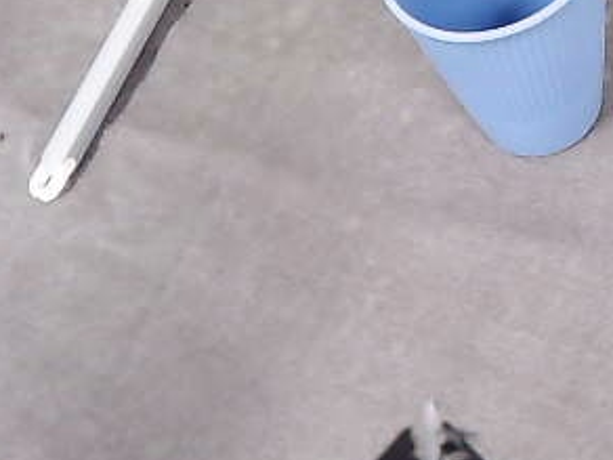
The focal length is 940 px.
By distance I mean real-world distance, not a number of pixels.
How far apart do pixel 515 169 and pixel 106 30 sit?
0.808 ft

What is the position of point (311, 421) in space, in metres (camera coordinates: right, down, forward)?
(0.002, 0.080, 0.395)

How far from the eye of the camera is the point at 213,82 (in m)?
0.49

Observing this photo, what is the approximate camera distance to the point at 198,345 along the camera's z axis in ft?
1.41

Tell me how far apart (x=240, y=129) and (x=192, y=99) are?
0.116 ft

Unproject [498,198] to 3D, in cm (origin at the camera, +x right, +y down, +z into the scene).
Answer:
(8.3, -1.4, 40.5)

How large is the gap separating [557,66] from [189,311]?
0.660 feet

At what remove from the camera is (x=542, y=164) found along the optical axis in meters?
0.40

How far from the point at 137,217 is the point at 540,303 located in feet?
0.67

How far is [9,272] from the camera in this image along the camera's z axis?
0.49 metres

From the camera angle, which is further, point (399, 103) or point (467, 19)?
point (399, 103)

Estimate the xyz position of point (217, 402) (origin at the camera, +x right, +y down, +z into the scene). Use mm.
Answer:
(-38, 75, 416)

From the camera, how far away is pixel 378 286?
409 millimetres

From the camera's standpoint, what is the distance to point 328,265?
0.42 meters

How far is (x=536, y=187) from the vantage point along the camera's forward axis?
0.40 metres

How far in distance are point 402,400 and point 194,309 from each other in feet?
0.36

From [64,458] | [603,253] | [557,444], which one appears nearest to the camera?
[557,444]

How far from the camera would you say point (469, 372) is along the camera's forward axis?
37.7 cm

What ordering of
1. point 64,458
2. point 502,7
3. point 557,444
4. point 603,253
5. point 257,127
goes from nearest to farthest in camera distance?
point 557,444, point 603,253, point 502,7, point 64,458, point 257,127

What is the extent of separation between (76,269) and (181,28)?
0.14 m

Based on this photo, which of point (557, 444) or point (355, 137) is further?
point (355, 137)

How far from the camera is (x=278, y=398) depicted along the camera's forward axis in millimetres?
405

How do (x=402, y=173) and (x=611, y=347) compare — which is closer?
(x=611, y=347)
